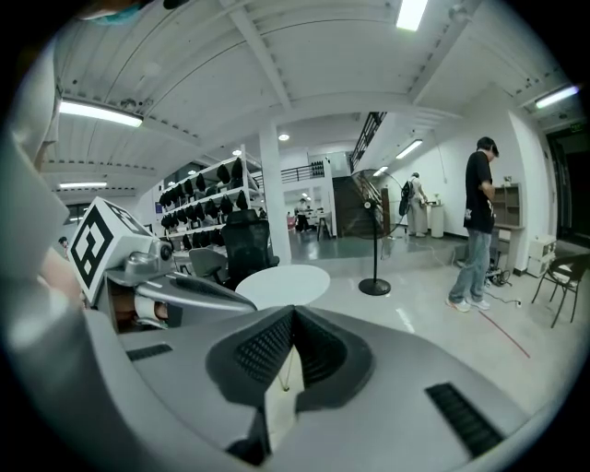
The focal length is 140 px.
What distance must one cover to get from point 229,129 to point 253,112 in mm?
544

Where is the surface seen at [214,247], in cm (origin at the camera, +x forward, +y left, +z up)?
(180.3, 118.9, -14.6)

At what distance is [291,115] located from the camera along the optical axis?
1776 mm

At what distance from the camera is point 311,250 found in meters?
2.770

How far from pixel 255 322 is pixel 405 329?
1409 millimetres

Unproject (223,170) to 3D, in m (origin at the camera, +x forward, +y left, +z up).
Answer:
(1.550, 0.948, 0.859)

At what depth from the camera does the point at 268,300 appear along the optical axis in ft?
1.794

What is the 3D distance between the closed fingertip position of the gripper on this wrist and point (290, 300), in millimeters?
468

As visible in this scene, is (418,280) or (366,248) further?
(366,248)

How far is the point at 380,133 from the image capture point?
2.793m

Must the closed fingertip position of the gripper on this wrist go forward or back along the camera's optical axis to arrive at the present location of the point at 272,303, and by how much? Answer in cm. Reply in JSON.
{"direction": "forward", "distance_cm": 41.0}

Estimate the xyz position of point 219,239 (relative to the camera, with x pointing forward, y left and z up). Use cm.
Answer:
(176.8, 107.4, -2.7)

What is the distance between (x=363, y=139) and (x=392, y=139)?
216.7 cm

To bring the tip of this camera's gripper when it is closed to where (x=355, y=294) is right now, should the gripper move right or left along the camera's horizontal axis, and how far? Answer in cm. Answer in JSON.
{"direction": "right", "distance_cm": 70.4}

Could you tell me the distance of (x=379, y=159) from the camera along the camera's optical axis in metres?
4.181

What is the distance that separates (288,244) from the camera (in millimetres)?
2228

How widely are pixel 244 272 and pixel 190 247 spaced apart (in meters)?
1.323

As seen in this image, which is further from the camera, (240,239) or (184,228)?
(184,228)

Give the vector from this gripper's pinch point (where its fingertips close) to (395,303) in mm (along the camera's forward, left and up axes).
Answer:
(1108, -1049, -655)

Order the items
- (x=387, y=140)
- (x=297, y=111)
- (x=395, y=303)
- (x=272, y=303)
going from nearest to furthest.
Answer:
(x=272, y=303), (x=395, y=303), (x=297, y=111), (x=387, y=140)

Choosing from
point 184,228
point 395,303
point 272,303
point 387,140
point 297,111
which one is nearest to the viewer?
point 272,303

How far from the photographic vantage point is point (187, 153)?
2.246m

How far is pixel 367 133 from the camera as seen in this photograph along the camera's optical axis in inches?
158.41

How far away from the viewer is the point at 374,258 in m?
1.544

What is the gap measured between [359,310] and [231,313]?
150.5 cm

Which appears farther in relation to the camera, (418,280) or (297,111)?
(297,111)

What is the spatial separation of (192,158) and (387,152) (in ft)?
17.882
